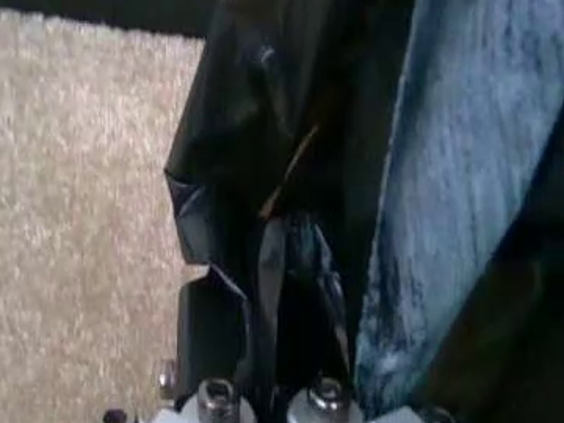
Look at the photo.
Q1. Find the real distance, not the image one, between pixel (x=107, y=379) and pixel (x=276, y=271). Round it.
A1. 7 inches.

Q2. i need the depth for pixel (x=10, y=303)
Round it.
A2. 11 inches.

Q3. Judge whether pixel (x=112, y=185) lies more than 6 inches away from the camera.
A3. Yes.

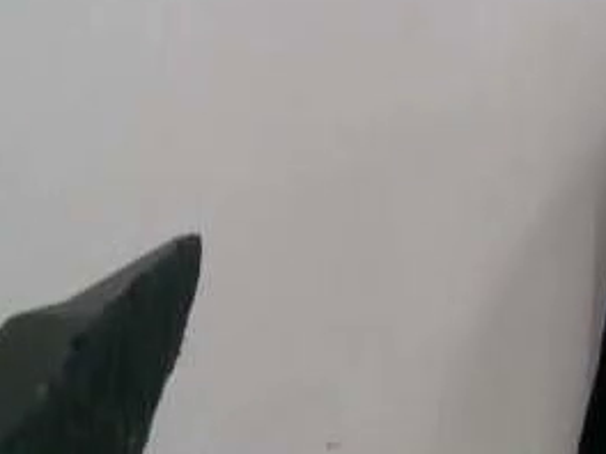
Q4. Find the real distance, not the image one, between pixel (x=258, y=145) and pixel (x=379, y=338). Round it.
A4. 5 inches.

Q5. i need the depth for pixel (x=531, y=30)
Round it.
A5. 18 inches.

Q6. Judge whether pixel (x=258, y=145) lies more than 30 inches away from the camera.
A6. No.

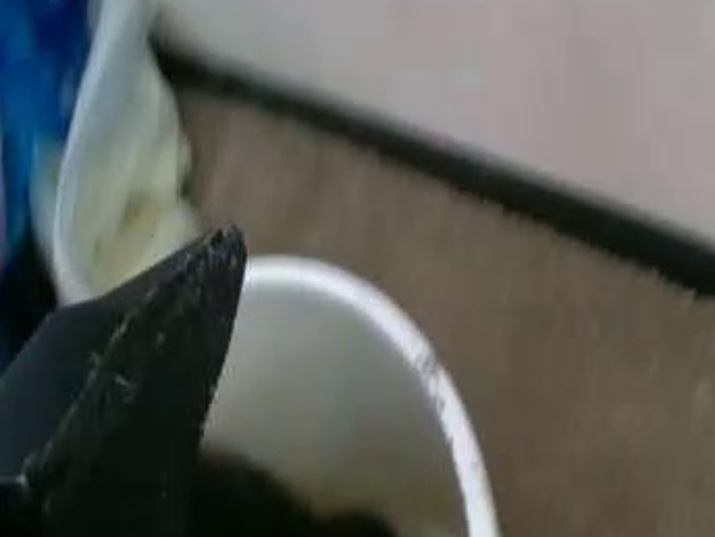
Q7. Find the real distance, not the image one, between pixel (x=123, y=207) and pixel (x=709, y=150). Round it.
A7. 23 inches.

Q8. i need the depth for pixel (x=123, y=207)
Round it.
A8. 29 inches.

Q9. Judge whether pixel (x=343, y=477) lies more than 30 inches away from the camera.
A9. No.

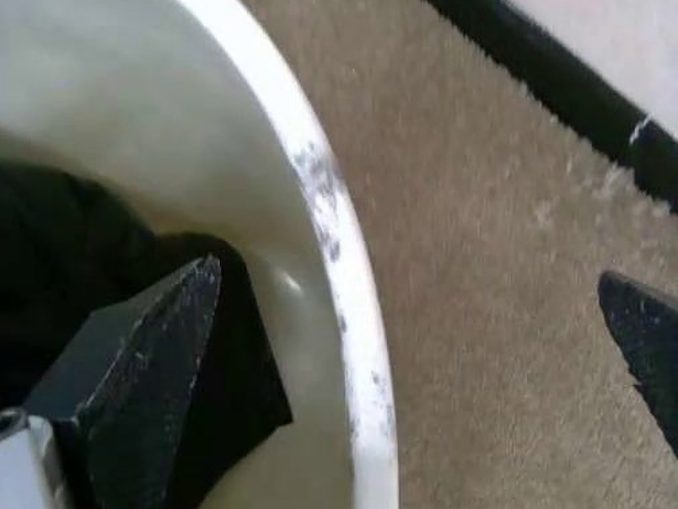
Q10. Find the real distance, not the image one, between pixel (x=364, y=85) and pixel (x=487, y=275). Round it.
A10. 7 inches.

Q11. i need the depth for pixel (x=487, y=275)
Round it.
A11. 14 inches.

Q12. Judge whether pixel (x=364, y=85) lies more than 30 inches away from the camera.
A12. No.

